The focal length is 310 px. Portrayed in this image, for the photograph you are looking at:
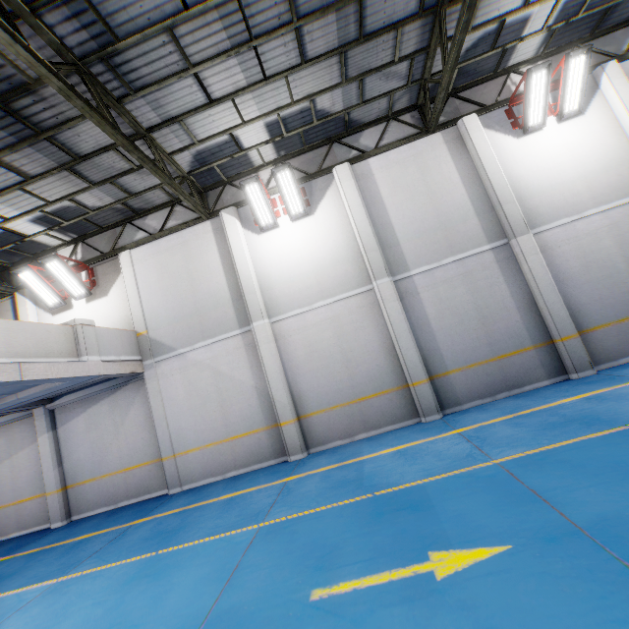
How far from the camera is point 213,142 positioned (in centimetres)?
895

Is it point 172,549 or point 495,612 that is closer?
point 495,612

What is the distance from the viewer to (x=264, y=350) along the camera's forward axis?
940 centimetres

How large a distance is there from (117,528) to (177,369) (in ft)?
13.8

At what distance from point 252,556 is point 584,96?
13392mm

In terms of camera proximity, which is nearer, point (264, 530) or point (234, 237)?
point (264, 530)

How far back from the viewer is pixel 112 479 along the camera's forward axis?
1005 centimetres

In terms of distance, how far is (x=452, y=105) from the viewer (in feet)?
32.1

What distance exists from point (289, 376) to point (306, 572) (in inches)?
231

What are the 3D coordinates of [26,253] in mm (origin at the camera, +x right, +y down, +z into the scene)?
(-10161, -2164, 11078)

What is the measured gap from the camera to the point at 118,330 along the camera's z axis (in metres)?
9.59

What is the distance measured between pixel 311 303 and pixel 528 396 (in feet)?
20.4

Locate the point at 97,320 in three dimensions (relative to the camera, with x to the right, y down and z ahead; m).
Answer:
(-7.48, 0.22, 10.86)

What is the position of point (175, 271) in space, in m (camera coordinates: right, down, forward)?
(-4.62, -1.42, 10.44)

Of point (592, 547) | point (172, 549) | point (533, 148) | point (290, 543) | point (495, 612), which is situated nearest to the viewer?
point (495, 612)

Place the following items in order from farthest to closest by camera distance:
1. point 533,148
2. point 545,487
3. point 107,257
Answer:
point 107,257
point 533,148
point 545,487

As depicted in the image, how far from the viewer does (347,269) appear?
958 cm

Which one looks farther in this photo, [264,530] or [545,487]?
[264,530]

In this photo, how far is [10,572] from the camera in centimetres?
703

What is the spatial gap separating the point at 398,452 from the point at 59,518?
10863 mm

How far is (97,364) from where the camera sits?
8.43 m

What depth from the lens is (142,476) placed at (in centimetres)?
991

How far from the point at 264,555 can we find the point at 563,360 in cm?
854
